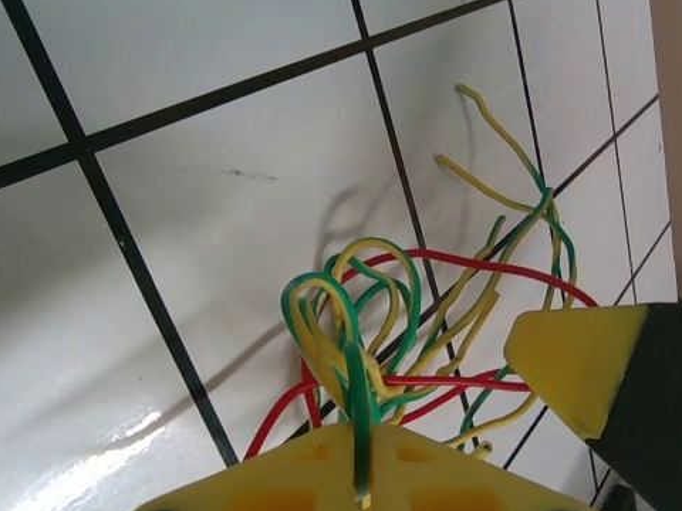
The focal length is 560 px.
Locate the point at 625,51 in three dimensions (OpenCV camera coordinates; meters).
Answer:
(0.180, -0.129, 0.345)

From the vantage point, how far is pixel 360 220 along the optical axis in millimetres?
186

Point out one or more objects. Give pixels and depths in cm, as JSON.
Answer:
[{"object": "white tiles", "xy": [189, 46], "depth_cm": 14.0}]

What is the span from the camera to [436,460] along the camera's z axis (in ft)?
0.254

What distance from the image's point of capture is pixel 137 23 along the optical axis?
13.0cm

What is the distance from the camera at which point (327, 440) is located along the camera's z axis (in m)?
0.084

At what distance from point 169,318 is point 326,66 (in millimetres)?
89

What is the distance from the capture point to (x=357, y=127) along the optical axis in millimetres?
183

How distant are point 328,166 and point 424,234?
5.4 cm

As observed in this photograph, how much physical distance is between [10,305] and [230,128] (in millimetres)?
67

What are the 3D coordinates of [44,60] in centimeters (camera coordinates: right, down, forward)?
(-6.2, -4.1, 11.7)

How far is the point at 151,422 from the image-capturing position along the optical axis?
139mm

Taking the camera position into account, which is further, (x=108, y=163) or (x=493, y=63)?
(x=493, y=63)

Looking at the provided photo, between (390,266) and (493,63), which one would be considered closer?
(390,266)

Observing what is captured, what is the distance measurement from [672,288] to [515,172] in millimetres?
272

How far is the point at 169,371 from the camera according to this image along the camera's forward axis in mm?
142

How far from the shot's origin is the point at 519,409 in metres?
0.250

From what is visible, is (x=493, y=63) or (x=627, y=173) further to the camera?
(x=627, y=173)
